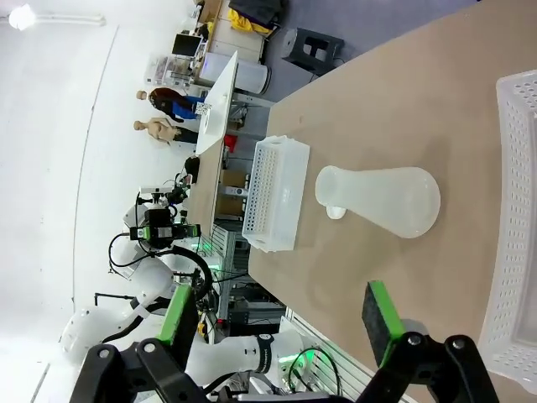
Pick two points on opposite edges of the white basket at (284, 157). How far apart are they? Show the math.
Actual span ~ 27.9 cm
Edges: (266, 251), (284, 136)
Span in pixels = sqrt((284 - 266)**2 + (251 - 136)**2) = 116 px
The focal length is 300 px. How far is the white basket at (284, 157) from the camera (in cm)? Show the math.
Depth = focal length * actual span / span in pixels = 300 * 27.9 / 116 = 72.2 cm
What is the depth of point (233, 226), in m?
2.235
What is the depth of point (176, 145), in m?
4.613
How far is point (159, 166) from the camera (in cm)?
455.4
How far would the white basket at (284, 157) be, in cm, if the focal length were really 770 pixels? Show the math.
Depth = focal length * actual span / span in pixels = 770 * 27.9 / 116 = 185.2 cm
